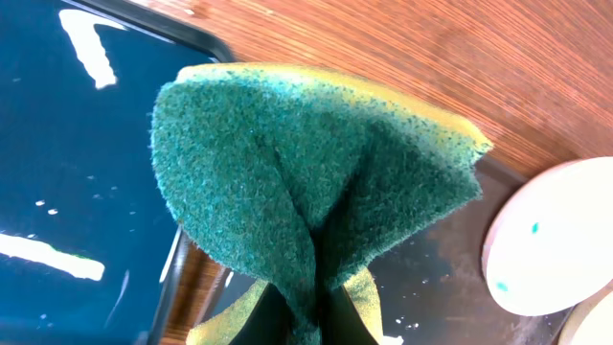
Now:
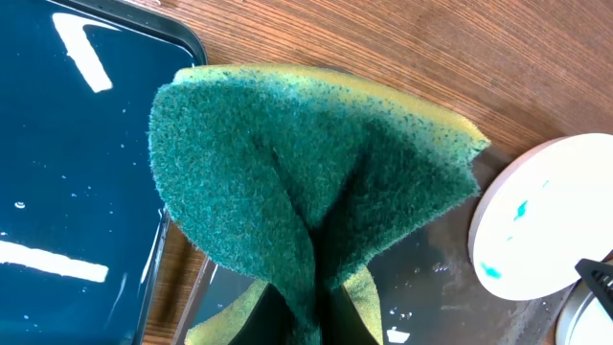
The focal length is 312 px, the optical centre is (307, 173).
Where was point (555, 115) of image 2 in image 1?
[566, 135]
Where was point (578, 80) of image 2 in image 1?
[588, 101]
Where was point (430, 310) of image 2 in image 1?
[436, 321]
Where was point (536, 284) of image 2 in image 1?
[540, 298]
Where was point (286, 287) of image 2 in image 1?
on the gripper
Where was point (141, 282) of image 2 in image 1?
[159, 284]
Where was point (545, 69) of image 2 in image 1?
[557, 90]
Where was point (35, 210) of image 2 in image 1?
[60, 210]
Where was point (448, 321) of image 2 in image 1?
[453, 332]
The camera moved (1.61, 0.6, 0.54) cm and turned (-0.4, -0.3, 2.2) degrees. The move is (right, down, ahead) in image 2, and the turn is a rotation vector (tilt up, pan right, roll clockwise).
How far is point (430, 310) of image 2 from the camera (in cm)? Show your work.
In image 1: (436, 321)
Lens distortion: small
Without the rotation = (436, 321) rotated by (0.4, 0.3, -2.2) degrees = (443, 314)
Disparity in x = 443 - 430 = 13 px
Pixels from centre = 443 - 307 = 136 px
Depth = (focal length · move right - pixels from centre · move ahead) / disparity = (312 · 1.61 - 136 · 0.54) / 13 = (502.32 - 73.44) / 13 = 428.88 / 13 = 33.0 cm
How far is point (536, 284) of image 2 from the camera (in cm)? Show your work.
In image 1: (540, 298)
Lens distortion: small
Without the rotation = (540, 298) rotated by (0.4, 0.3, -2.2) degrees = (547, 287)
Disparity in x = 547 - 536 = 11 px
Pixels from centre = 547 - 307 = 240 px
Depth = (focal length · move right - pixels from centre · move ahead) / disparity = (312 · 1.61 - 240 · 0.54) / 11 = (502.32 - 129.6) / 11 = 372.72 / 11 = 33.9 cm
